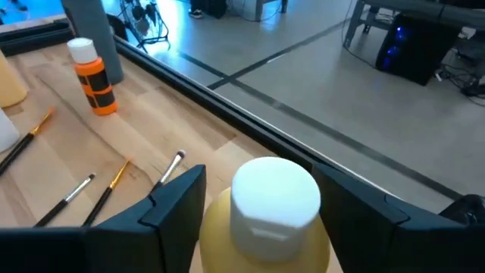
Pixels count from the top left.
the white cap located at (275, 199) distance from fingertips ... 3.9cm
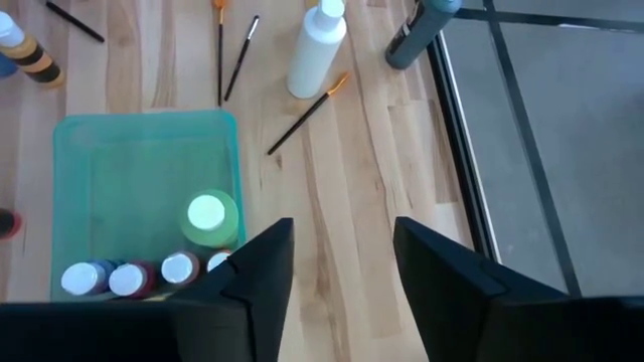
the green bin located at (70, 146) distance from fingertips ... 39.4cm
